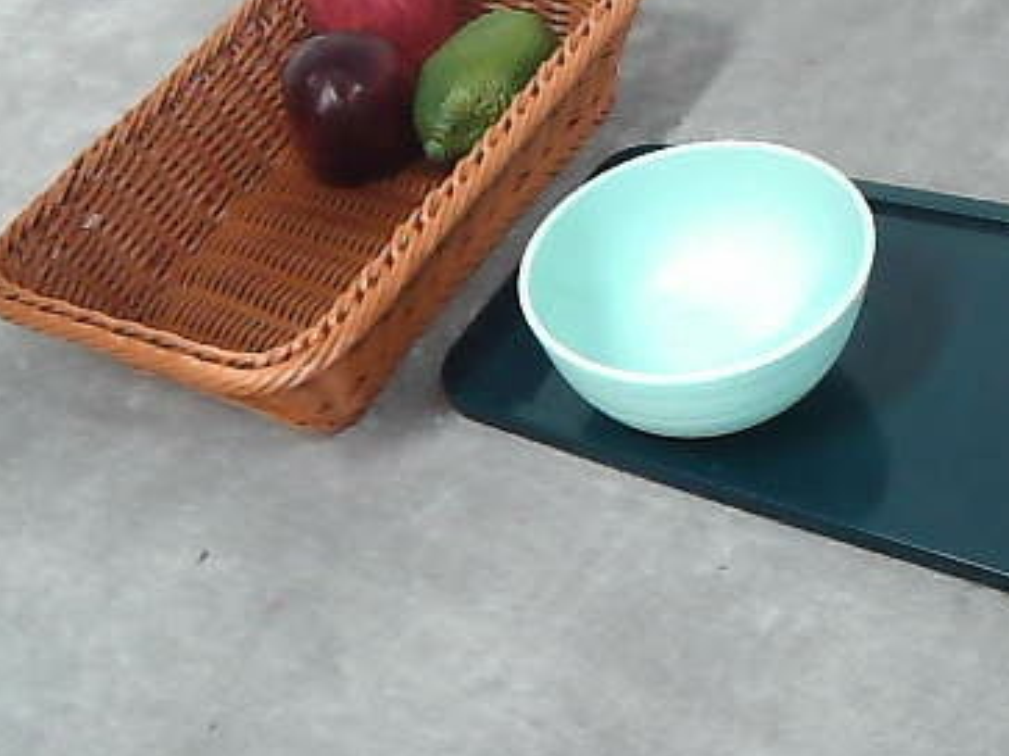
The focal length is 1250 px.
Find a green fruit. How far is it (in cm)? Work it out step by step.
Position in the image: (490, 59)
Edge pixels: (418, 136), (529, 15)
Apparent size = √((529 - 418)² + (136 - 15)²) = 164 px
Actual size ≈ 7.1 cm
Depth = focal length × actual size / apparent size = 1250 × 7.1 / 164 = 54.1 cm
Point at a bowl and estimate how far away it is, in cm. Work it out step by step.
Position in the image: (693, 282)
Edge pixels: (583, 397), (821, 159)
Apparent size = √((821 - 583)² + (397 - 159)²) = 337 px
Actual size ≈ 11.7 cm
Depth = focal length × actual size / apparent size = 1250 × 11.7 / 337 = 43.4 cm
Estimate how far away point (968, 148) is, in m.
0.51
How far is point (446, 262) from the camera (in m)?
0.50
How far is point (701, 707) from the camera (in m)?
0.39
